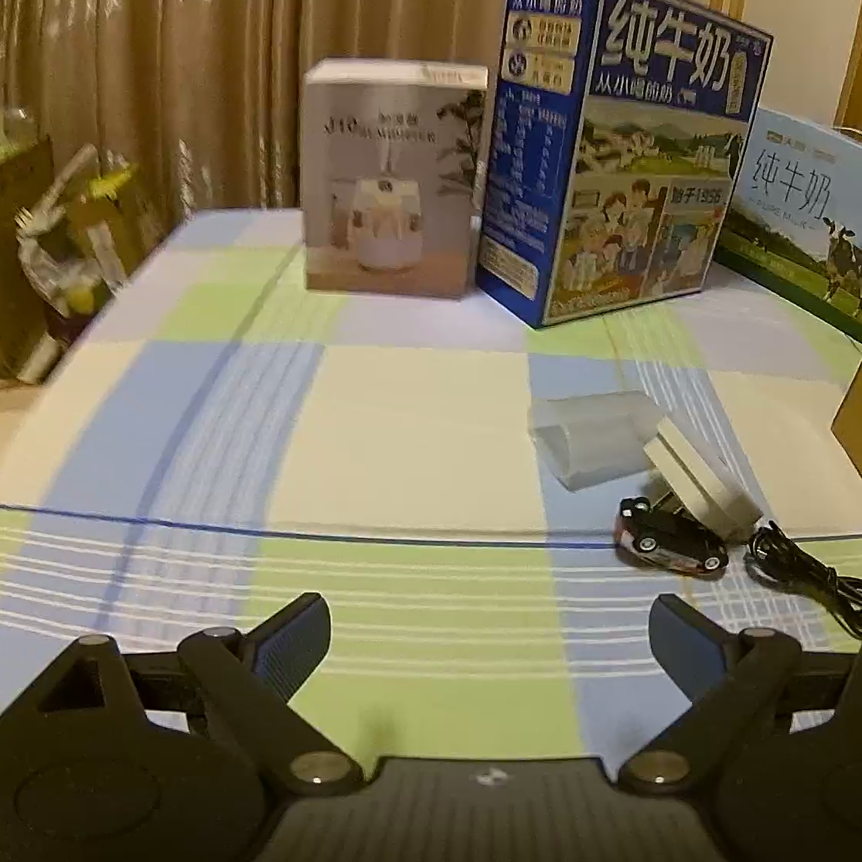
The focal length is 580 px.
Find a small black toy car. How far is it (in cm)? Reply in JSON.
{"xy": [669, 544], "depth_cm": 27.2}
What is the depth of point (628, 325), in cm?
46.5
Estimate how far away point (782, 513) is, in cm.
32.3
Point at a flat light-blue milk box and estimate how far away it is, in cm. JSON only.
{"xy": [839, 219], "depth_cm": 47.9}
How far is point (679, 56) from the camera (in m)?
0.327
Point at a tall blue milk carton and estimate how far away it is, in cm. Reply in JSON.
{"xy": [629, 151], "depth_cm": 36.6}
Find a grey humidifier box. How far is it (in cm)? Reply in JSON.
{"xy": [388, 185], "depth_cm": 38.6}
